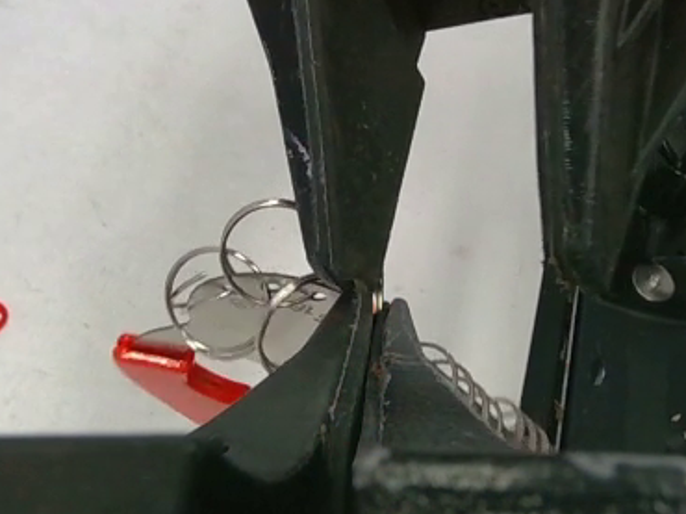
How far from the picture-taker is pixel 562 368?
0.467 m

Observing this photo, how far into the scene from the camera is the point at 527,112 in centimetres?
56.8

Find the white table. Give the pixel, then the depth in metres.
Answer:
[34, 52], 0.556 metres

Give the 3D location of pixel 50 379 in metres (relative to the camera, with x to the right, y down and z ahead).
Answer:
(-0.169, 0.071, 0.439)

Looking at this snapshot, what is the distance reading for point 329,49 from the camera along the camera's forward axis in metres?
0.134

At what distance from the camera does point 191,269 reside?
47.9 cm

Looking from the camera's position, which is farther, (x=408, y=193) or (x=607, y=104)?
(x=408, y=193)

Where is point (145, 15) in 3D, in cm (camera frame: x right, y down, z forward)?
(-15.6, -19.1, 58.3)

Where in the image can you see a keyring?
[232,316]

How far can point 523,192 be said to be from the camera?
530 mm

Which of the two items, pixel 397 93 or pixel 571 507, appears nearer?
pixel 571 507

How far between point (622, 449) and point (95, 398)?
0.317 meters

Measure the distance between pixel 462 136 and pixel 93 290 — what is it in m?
0.283

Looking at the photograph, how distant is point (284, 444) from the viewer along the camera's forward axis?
0.077 m

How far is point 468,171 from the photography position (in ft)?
1.753

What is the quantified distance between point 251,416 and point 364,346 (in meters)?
0.030

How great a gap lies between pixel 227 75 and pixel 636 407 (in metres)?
0.377

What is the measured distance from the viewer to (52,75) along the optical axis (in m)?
0.546

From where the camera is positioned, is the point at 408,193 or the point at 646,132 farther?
the point at 408,193
